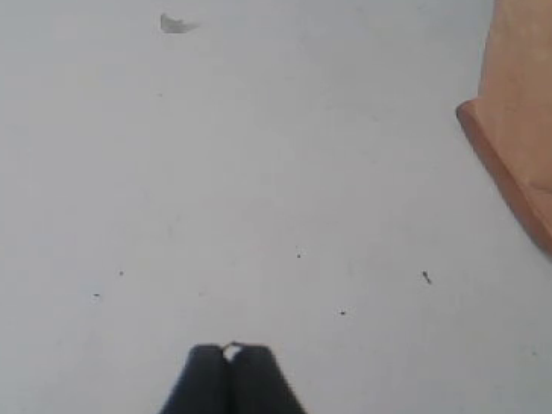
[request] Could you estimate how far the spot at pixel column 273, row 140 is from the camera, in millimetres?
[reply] 406 millimetres.
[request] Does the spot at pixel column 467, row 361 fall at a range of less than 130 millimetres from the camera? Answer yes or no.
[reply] No.
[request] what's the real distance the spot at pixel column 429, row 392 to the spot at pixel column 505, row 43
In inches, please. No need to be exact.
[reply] 6 inches.
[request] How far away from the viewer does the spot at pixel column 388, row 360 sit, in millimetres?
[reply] 295 millimetres.
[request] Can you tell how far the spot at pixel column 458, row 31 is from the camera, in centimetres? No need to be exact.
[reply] 48 centimetres.
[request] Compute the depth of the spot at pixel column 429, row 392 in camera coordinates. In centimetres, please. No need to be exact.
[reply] 28 centimetres.
